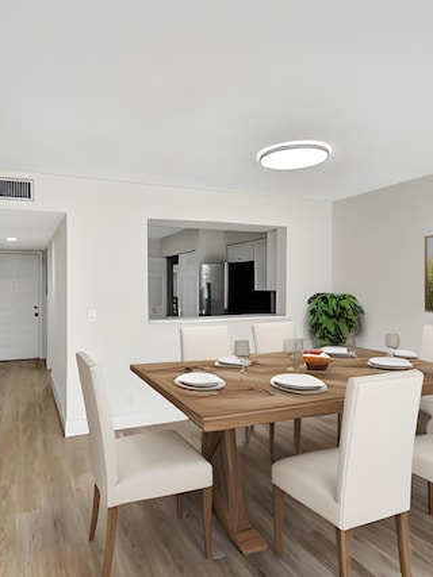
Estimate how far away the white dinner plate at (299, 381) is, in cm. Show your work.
Edges: (270, 382), (325, 383)
Physical span ≈ 28.7 cm
Apparent span = √((325 − 270)² + (383 − 382)²) = 55 px
Focal length ≈ 420 px
Distance from the camera = focal length × physical span ÷ apparent span = 420 × 28.7 ÷ 55 = 219.2 cm
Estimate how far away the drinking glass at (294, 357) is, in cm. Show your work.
Edges: (293, 338), (293, 372)
Physical span ≈ 20.9 cm
Apparent span = 372 − 338 = 34 px
Distance from the camera = focal length × physical span ÷ apparent span = 420 × 20.9 ÷ 34 = 258.2 cm
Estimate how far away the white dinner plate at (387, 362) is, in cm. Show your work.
Edges: (367, 363), (412, 363)
Physical span ≈ 28.5 cm
Apparent span = 412 − 367 = 45 px
Distance from the camera = focal length × physical span ÷ apparent span = 420 × 28.5 ÷ 45 = 266.0 cm
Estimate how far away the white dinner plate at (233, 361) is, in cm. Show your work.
Edges: (214, 361), (252, 364)
Physical span ≈ 24.9 cm
Apparent span = √((252 − 214)² + (364 − 361)²) = 38 px
Distance from the camera = focal length × physical span ÷ apparent span = 420 × 24.9 ÷ 38 = 275.2 cm
